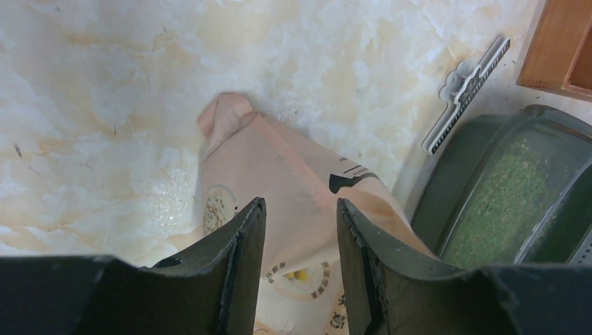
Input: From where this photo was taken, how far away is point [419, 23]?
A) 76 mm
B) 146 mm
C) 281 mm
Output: C
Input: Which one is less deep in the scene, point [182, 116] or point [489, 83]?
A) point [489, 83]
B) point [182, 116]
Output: B
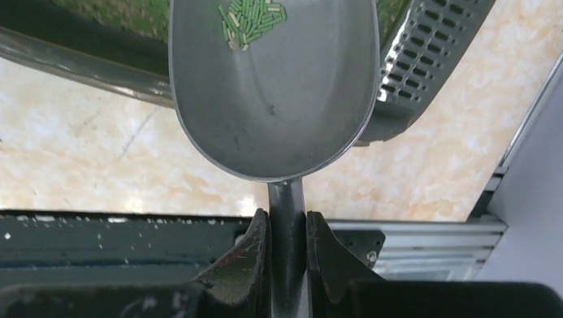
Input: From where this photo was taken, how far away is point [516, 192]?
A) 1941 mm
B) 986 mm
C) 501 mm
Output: C
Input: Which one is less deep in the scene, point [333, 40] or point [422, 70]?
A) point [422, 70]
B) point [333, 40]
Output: B
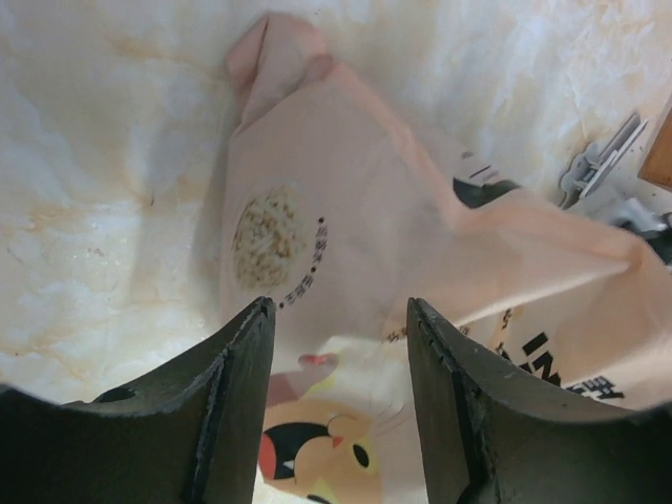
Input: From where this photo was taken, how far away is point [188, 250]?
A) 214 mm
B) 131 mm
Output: A
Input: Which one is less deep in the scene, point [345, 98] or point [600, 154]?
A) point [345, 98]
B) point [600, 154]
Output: A
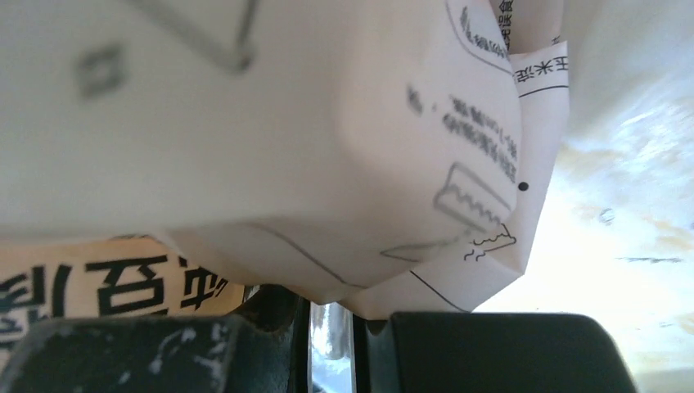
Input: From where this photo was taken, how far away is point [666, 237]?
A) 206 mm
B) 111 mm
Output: B
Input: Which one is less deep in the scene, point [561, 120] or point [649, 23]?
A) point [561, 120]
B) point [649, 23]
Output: B
